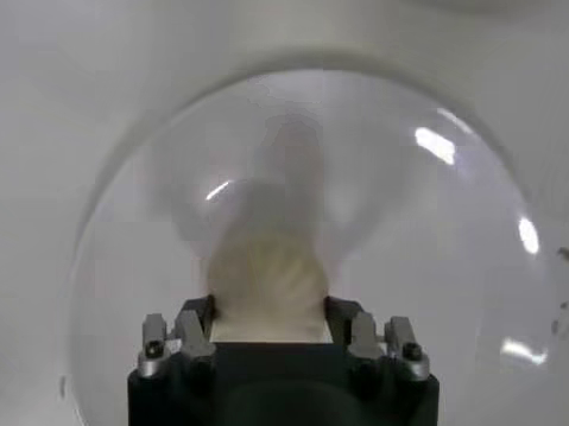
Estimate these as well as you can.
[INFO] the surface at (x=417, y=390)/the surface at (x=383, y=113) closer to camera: surface at (x=417, y=390)
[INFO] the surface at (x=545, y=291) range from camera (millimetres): 283
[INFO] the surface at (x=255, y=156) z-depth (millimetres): 246
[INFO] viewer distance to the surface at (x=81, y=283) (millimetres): 224
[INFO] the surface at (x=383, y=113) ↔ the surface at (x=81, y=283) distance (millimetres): 211
